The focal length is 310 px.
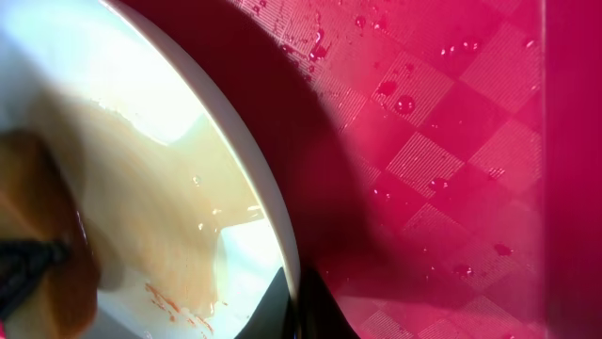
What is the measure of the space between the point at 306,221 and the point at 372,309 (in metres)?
0.035

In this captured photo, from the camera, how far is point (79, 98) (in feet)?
0.359

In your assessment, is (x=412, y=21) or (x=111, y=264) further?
(x=111, y=264)

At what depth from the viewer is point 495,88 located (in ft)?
0.200

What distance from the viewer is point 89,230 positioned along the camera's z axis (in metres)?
0.137

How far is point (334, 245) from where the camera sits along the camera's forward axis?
0.091 metres

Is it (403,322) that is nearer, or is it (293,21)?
(293,21)

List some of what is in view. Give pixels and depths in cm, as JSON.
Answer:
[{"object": "tray", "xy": [433, 141], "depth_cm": 6.9}]

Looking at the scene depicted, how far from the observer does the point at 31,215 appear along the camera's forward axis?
0.388 feet

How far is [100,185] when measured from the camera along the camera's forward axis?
0.124 meters

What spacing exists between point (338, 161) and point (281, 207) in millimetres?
22

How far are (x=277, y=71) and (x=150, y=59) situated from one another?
0.041 meters

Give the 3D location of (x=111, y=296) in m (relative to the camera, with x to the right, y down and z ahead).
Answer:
(-0.089, 0.061, 0.144)

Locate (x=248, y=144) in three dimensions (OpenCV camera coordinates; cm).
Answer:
(-1.4, -0.7, 8.7)

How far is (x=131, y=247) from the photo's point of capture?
5.15 inches

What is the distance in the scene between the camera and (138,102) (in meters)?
0.099

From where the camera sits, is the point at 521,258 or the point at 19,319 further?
the point at 19,319

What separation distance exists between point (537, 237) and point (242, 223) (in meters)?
0.079
